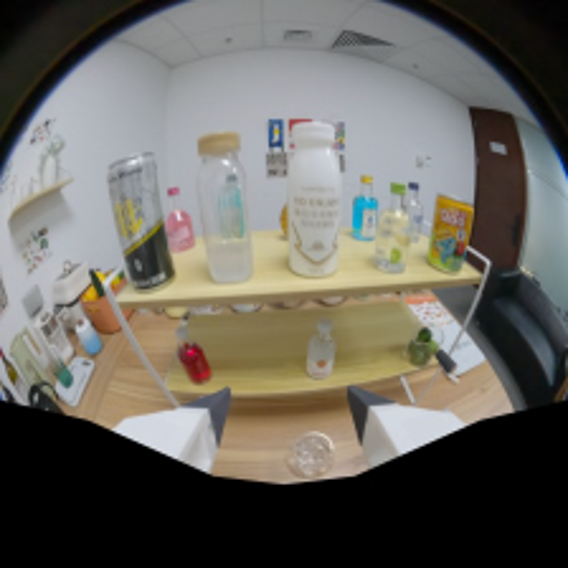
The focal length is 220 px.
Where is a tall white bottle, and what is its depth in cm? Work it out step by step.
Pixel: (313, 201)
Endpoints: (287, 200), (341, 200)
Apparent size = 341 − 287 = 54 px
Physical size ≈ 4.8 cm
Distance from the camera = focal length × physical size ÷ apparent size = 220 × 4.8 ÷ 54 = 19.6 cm
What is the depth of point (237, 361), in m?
0.34
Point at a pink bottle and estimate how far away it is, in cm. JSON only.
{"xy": [181, 221], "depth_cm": 28.9}
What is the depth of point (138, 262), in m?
0.19
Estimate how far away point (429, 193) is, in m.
1.88
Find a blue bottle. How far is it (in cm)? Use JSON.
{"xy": [366, 209], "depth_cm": 28.9}
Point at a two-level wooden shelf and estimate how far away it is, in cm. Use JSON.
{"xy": [272, 285], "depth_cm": 21.2}
